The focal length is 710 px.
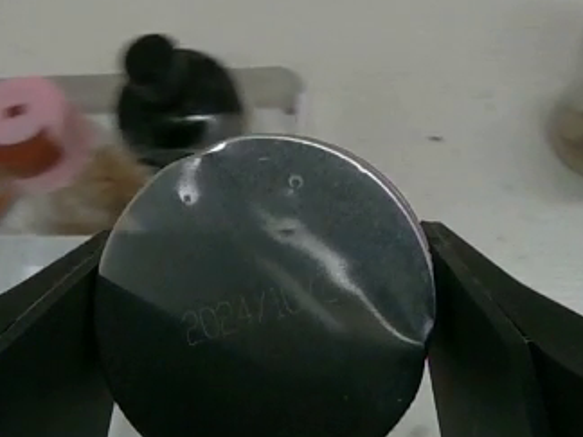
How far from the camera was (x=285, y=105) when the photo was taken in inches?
16.53

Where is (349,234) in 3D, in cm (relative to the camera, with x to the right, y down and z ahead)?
(1.0, 0.3, 11.8)

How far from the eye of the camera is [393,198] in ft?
0.39

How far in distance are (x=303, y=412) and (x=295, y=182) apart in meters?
0.04

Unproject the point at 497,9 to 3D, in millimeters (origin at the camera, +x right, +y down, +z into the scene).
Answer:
(128, -130, 428)

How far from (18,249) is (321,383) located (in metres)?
0.32

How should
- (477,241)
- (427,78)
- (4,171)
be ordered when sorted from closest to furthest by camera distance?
(4,171)
(477,241)
(427,78)

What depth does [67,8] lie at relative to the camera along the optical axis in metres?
0.48

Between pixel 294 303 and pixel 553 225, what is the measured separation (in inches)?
11.73

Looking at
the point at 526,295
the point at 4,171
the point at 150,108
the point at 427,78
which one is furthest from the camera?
the point at 427,78

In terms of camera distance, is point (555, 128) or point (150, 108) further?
point (555, 128)

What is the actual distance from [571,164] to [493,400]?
320 millimetres

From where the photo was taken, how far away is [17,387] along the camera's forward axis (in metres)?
0.09

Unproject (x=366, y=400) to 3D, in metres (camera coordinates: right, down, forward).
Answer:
(0.012, 0.028, 0.114)

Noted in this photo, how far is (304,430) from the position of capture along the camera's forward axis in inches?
4.53

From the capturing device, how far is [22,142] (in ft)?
1.04

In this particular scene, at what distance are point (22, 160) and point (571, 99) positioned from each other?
27.9 centimetres

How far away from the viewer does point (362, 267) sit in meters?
0.12

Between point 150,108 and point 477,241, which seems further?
point 477,241

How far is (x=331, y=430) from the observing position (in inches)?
4.52

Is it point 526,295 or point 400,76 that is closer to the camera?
point 526,295

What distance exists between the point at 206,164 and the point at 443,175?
295mm

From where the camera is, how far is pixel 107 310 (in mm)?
119
